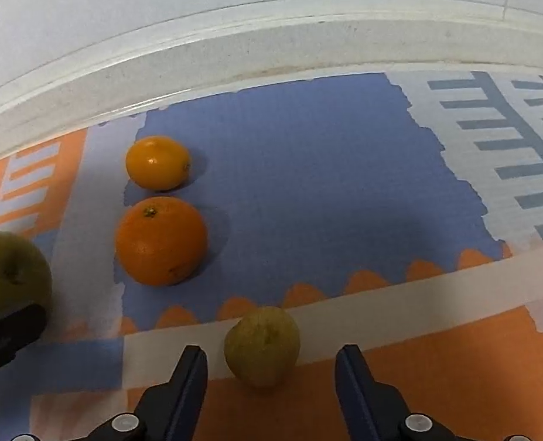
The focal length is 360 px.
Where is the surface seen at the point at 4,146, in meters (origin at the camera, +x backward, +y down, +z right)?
(-0.274, -0.079, -0.256)

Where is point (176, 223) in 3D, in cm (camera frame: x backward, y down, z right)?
(-14.5, 0.1, -3.9)

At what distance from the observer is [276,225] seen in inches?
6.92

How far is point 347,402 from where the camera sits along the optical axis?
9.1 centimetres

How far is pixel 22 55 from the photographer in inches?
9.17

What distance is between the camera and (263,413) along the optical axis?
0.118 meters

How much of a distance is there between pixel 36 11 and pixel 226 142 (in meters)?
0.203

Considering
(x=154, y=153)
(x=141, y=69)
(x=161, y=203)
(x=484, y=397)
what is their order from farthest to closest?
(x=141, y=69) > (x=154, y=153) > (x=161, y=203) > (x=484, y=397)

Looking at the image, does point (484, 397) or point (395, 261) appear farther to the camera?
point (395, 261)

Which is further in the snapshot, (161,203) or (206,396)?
(161,203)

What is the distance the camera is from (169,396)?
3.24 inches

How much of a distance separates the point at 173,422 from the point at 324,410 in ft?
0.208

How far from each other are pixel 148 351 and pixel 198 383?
5.1cm

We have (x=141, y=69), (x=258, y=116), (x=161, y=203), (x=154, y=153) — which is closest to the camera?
(x=161, y=203)

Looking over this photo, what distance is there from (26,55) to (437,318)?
350 millimetres

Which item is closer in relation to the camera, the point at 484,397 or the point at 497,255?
the point at 484,397

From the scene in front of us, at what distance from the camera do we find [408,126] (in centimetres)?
21.9

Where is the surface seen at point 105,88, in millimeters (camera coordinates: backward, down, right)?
(-266, -113, -138)

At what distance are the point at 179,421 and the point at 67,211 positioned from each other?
6.89 inches

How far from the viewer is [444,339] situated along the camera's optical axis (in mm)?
128

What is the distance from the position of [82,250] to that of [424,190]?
0.189m

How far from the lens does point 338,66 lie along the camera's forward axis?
0.274 metres

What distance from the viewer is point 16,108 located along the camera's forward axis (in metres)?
0.254
